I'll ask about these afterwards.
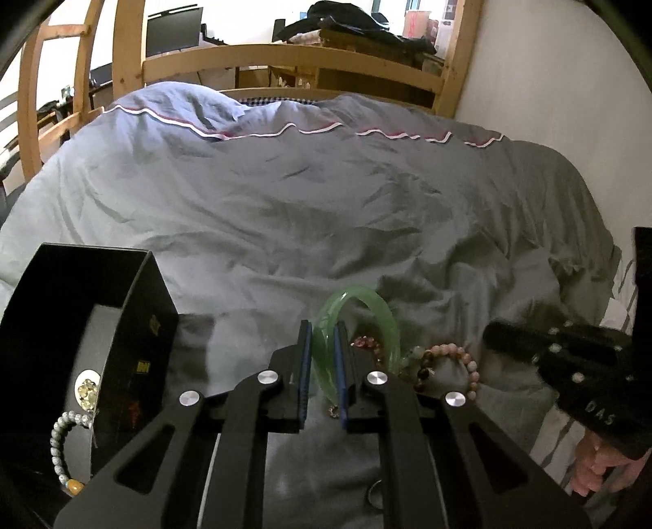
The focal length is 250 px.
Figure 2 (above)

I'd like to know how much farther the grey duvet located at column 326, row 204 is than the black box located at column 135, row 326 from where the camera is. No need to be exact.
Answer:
147 millimeters behind.
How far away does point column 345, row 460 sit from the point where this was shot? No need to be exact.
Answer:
About 111 millimeters.
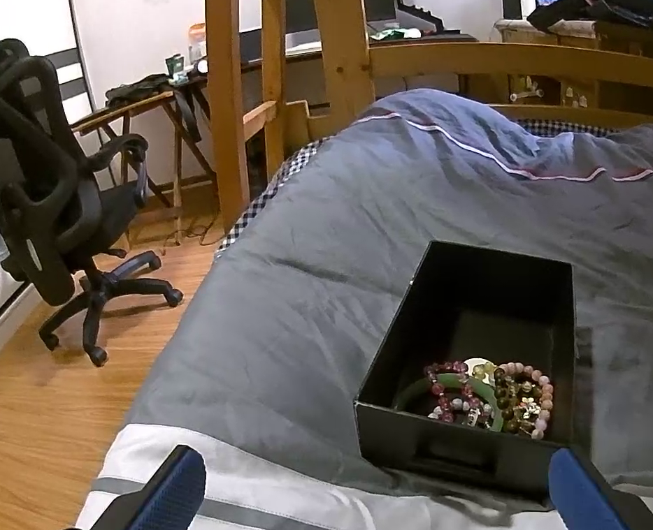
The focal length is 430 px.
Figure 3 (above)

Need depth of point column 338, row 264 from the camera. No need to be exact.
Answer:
Point column 338, row 264 sits about 385 millimeters away.
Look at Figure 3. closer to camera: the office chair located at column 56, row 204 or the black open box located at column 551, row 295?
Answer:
I'd say the black open box.
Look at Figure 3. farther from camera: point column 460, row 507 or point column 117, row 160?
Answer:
Point column 117, row 160, by depth.
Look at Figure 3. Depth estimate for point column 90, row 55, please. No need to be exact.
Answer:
About 2050 millimeters from the camera.
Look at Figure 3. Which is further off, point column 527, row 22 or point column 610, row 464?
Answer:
Point column 527, row 22 is more distant.
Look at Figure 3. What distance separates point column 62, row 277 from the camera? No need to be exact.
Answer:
The depth is 1175 millimeters.
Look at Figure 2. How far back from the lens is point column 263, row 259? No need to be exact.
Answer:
Looks like 197 millimeters.
